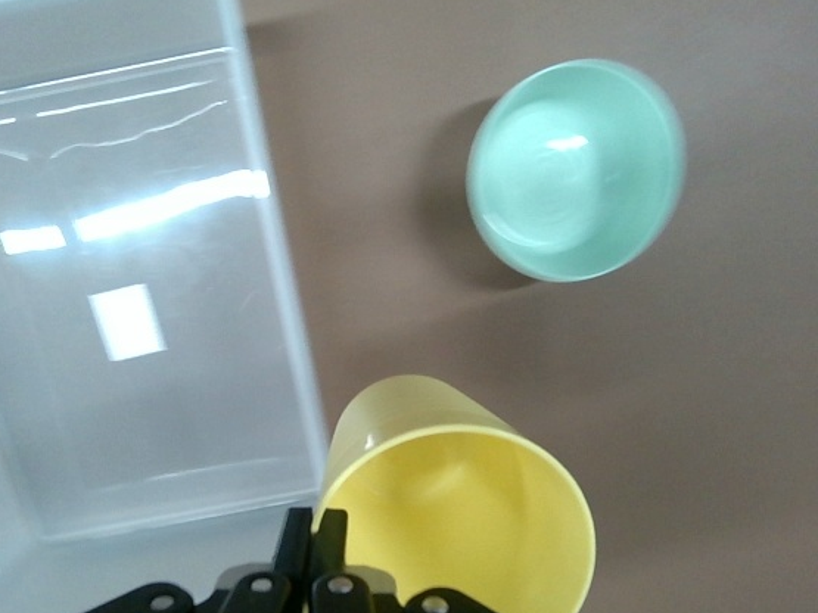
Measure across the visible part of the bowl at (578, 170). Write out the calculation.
Real span ≈ 12.3 cm
Edges: (575, 61), (575, 280)
Apparent span = 280 − 61 = 219 px
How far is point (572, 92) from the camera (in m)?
0.34
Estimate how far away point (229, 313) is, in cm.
37.4
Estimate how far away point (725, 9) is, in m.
0.34
